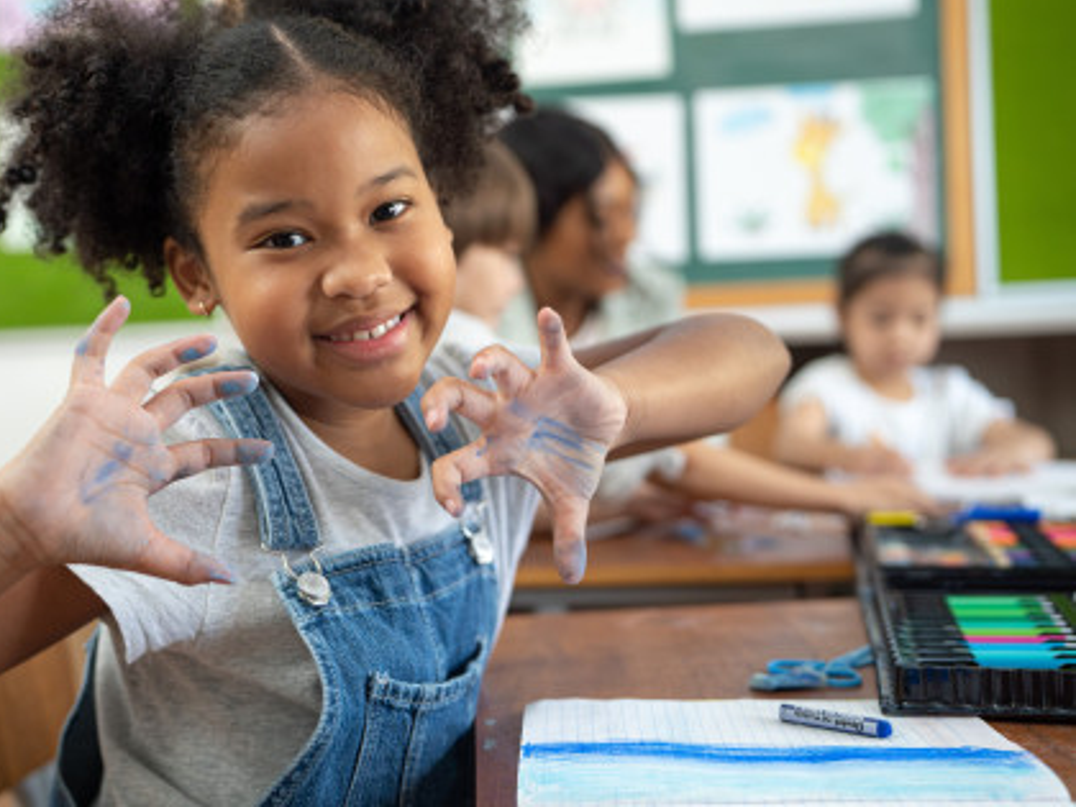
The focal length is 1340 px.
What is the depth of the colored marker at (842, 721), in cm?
76.2
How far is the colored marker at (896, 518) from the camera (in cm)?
126.3
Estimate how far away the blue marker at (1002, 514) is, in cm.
126.9
